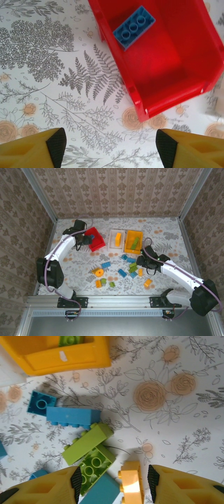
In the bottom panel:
The orange lego @ (x=130, y=482) — how much sideways and how much up or down to line up? Answer in inches. Roughly is fine. Answer: 1 right and 2 down
How deep is the long green lego @ (x=89, y=441) relative to the fingertips, in the gripper's pointing direction? Answer in inches. Roughly is fine. Leave out the unit. Answer: 3
Would the square green lego @ (x=93, y=466) remain out ahead of the end effector after it moves 3.5 inches forward? Return a boolean. Answer: False
Which direction, left or right, aligns the end effector with the long green lego @ (x=89, y=441)? Answer: left
Tell me the sideways distance I'd have to cover to line up with the square green lego @ (x=93, y=466). Answer in inches. Roughly is fine. Answer: 1 left
